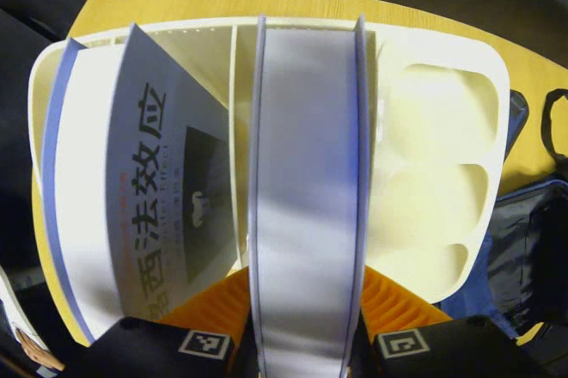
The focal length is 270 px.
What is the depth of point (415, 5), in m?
0.332
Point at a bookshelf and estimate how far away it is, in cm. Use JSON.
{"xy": [441, 182], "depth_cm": 14.8}
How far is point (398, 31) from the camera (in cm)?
12.1
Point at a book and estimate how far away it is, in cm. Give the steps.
Location: (305, 199)
Edges: (248, 203), (367, 207)
Apparent span = sqrt((367 - 248)**2 + (207 - 203)**2) = 119 px
Actual span ~ 4.1 cm
Depth = focal length * actual span / apparent span = 270 * 4.1 / 119 = 9.3 cm
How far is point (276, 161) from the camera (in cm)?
9.2
